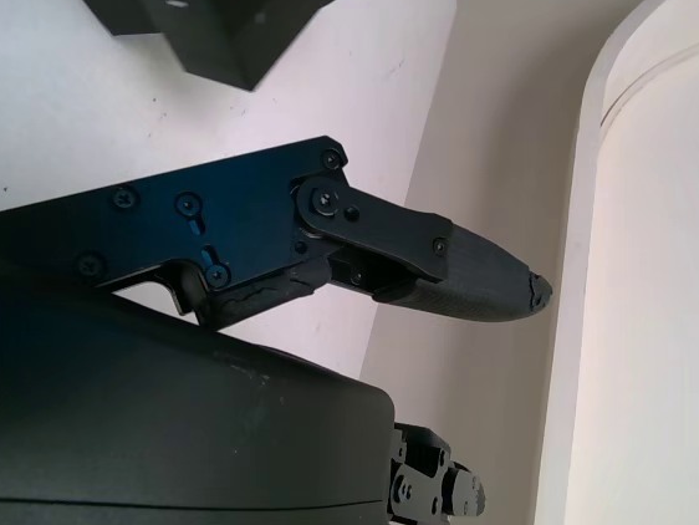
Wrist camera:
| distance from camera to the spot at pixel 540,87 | 38.3 inches |
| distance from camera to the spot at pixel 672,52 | 36.4 inches |
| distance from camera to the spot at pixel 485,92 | 39.0 inches |
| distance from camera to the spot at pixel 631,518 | 26.1 inches |
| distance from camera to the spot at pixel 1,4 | 7.3 inches |
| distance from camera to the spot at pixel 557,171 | 35.6 inches |
